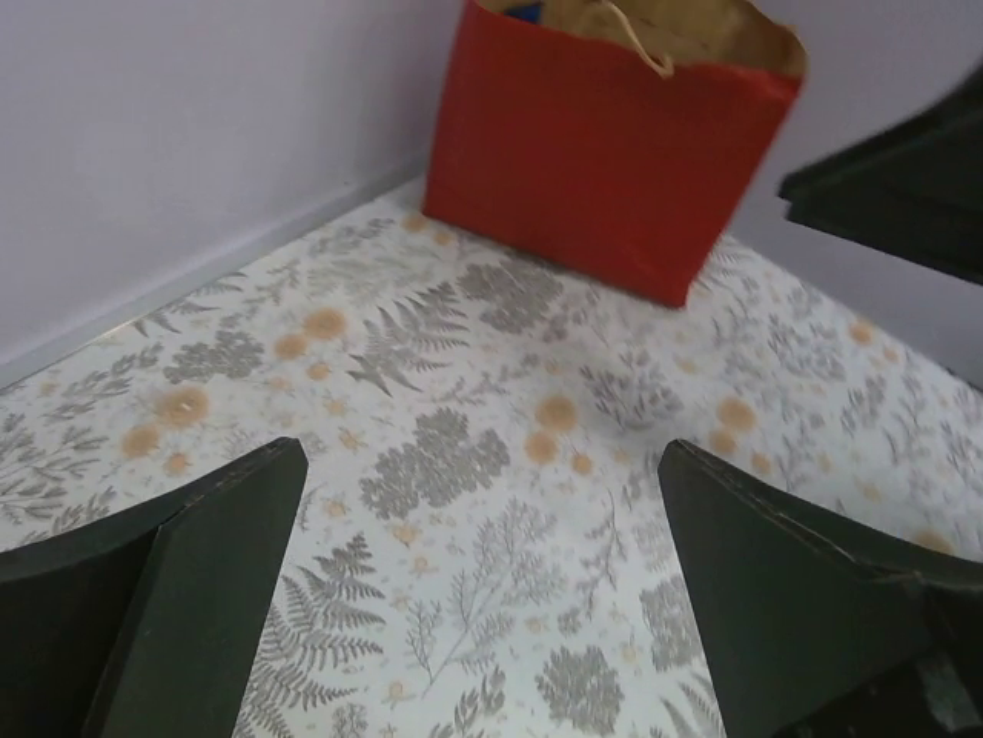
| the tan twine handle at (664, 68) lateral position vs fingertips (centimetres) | right: 13.2 |
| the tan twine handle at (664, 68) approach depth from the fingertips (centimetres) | 38.1 |
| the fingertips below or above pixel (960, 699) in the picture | above |
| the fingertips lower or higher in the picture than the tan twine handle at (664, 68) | lower |
